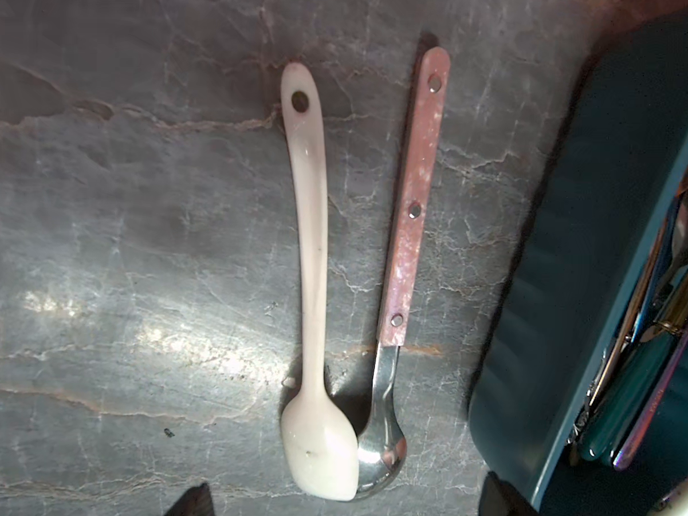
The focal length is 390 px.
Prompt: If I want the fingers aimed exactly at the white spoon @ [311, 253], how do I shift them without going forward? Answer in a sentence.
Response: The horizontal and vertical correction to target the white spoon @ [311, 253] is 1.5 cm left and 2.8 cm up.

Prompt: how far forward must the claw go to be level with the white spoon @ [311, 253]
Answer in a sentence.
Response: The forward offset of the white spoon @ [311, 253] from the gripper's fingertips along the gripper's axis is 8.3 cm.

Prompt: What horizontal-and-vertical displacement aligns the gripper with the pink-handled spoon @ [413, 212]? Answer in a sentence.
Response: In its own frame, the gripper should go toward the pink-handled spoon @ [413, 212] by 2.7 cm right and 4.1 cm up.

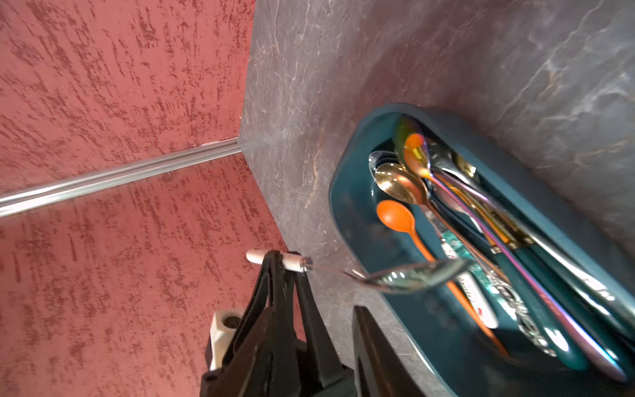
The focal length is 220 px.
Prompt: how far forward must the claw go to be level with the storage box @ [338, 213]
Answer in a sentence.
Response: The forward offset of the storage box @ [338, 213] from the gripper's fingertips along the gripper's axis is 16.8 cm.

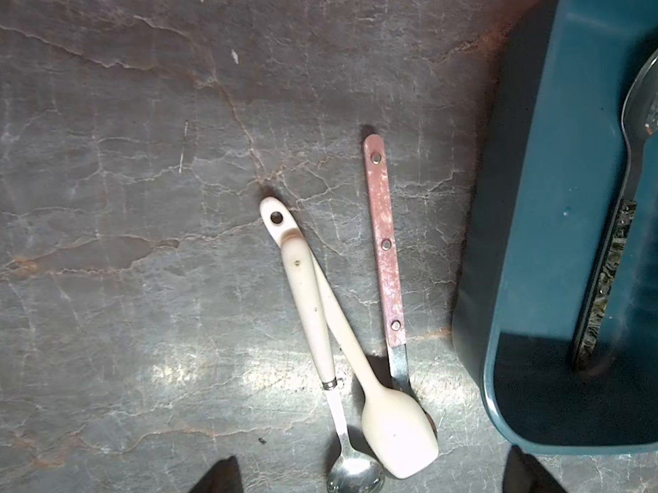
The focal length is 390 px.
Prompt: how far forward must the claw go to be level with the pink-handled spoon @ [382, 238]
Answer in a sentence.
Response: The forward offset of the pink-handled spoon @ [382, 238] from the gripper's fingertips along the gripper's axis is 13.8 cm.

